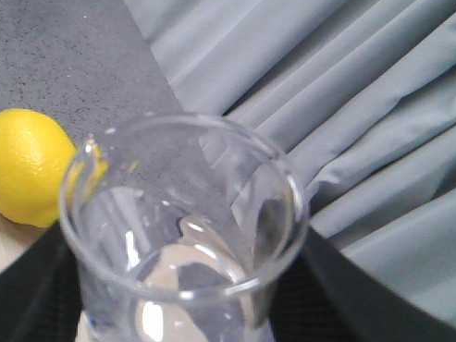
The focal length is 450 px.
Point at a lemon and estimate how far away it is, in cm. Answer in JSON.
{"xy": [25, 151], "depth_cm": 29.3}
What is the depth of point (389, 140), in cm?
50.3
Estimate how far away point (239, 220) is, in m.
0.11
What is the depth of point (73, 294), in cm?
9.5
